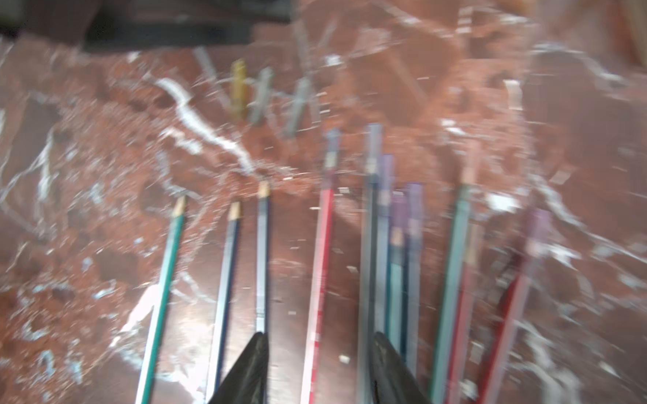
> Q: distance between the surface at column 36, row 339 and the surface at column 477, row 6 (centimetres)?
42.6
> Q: distance between the surface at column 107, row 261 and the surface at column 358, row 55 (centimetres)?
24.8
> Q: distance between the surface at column 560, row 168 and the surface at column 491, row 34 (centimetres)?
12.3
> Compute the depth of the surface at column 560, row 168 in camera coordinates. [centimetres]
19.8
> At what distance from the camera does the surface at column 491, row 34 appear (centimetres)?
22.4
> Is the gap between the camera and the surface at column 358, row 55 smaller than 10 cm? Reply YES or NO.
NO
